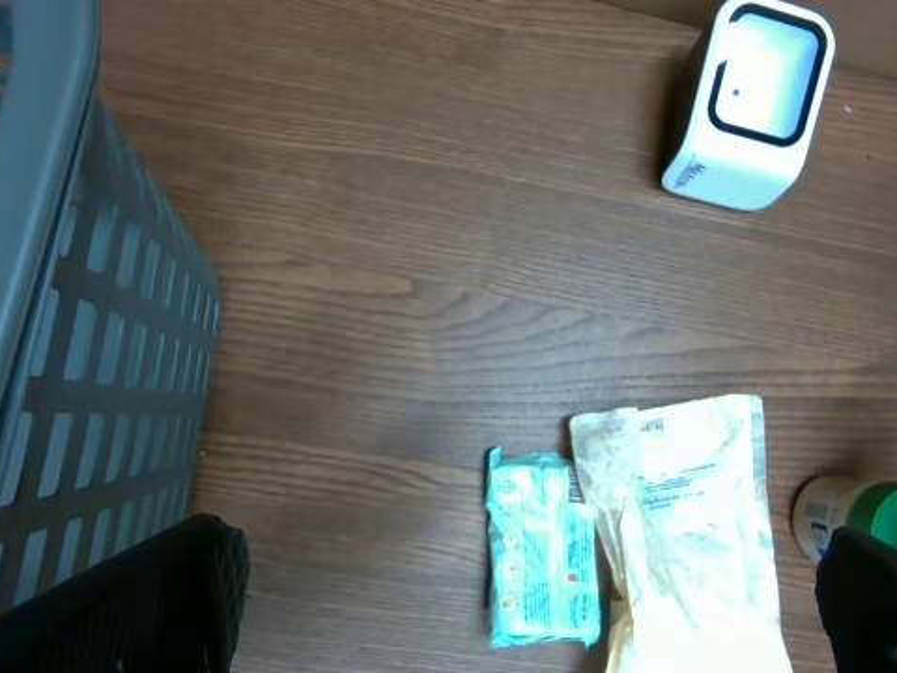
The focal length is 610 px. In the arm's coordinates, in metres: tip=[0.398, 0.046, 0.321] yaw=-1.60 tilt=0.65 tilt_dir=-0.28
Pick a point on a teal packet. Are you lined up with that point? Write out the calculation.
Teal packet: at (544, 606)
Where the gripper would land if lowered vertically: (435, 465)
Gap right in the image ≈ 0.071 m
Gap up in the image ≈ -0.087 m
Image right, in the arm's axes = (cos(yaw), sin(yaw)) = (cos(-1.60), sin(-1.60)) = (-0.029, -1.000)
Image up, in the arm's axes = (-sin(yaw), cos(yaw)) = (1.000, -0.029)
Move = gap right * image right + gap up * image up = 0.071 * (-0.029, -1.000) + (-0.087) * (1.000, -0.029) = (-0.089, -0.068) m
Target = tip + move = (0.398, 0.046) + (-0.089, -0.068) = (0.309, -0.022) m
Distance to move = sqrt((-0.089)^2 + (-0.068)^2) = 0.112 m
Lined up (within 0.02 m)? 0.112 >= 0.02, so no
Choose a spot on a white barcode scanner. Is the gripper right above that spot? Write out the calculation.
White barcode scanner: at (759, 62)
Where the gripper would land if lowered vertically: (435, 465)
Gap right in the image ≈ 0.205 m
Gap up in the image ≈ 0.274 m
Image right, in the arm's axes = (cos(yaw), sin(yaw)) = (cos(-1.60), sin(-1.60)) = (-0.029, -1.000)
Image up, in the arm's axes = (-sin(yaw), cos(yaw)) = (1.000, -0.029)
Move = gap right * image right + gap up * image up = 0.205 * (-0.029, -1.000) + 0.274 * (1.000, -0.029) = (0.268, -0.213) m
Target = tip + move = (0.398, 0.046) + (0.268, -0.213) = (0.666, -0.167) m
Distance to move = sqrt(0.268^2 + (-0.213)^2) = 0.342 m
Lined up (within 0.02 m)? 0.342 >= 0.02, so no
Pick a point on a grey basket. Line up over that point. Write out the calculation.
Grey basket: at (73, 286)
Where the gripper would land if lowered vertically: (435, 465)
Gap right in the image ≈ -0.121 m
Gap up in the image ≈ 0.061 m
Image right, in the arm's axes = (cos(yaw), sin(yaw)) = (cos(-1.60), sin(-1.60)) = (-0.029, -1.000)
Image up, in the arm's axes = (-sin(yaw), cos(yaw)) = (1.000, -0.029)
Move = gap right * image right + gap up * image up = -0.121 * (-0.029, -1.000) + 0.061 * (1.000, -0.029) = (0.065, 0.119) m
Target = tip + move = (0.398, 0.046) + (0.065, 0.119) = (0.463, 0.165) m
Distance to move = sqrt(0.065^2 + 0.119^2) = 0.136 m
Lined up to begin with (within 0.02 m)? 0.136 >= 0.02, so no
